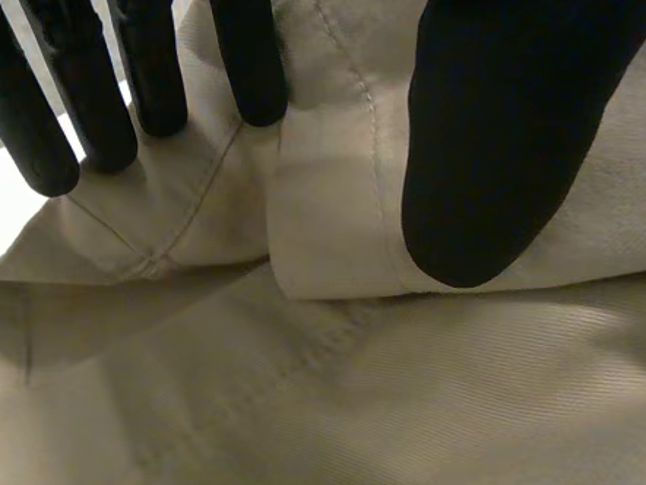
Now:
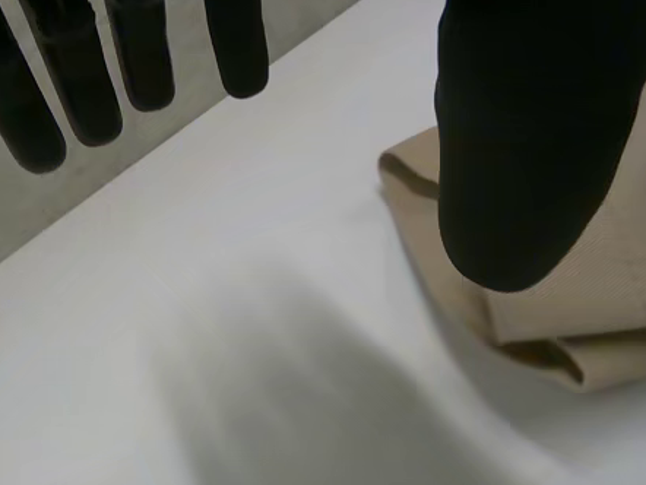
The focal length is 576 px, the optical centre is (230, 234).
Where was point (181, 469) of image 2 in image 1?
out of view
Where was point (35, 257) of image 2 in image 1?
out of view
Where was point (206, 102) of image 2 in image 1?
out of view
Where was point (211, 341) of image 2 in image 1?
out of view
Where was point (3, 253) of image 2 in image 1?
out of view
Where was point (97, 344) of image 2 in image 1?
out of view
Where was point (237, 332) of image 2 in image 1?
out of view
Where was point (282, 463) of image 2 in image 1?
out of view
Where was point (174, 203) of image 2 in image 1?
out of view
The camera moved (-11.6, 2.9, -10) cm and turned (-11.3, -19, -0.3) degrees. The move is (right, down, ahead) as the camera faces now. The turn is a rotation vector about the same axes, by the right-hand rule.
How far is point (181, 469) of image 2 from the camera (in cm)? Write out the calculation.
In image 1: out of view, so can't triangulate
Estimated depth: about 25.0 cm
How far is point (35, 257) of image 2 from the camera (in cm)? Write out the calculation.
In image 1: out of view, so can't triangulate
Estimated depth: about 58.2 cm
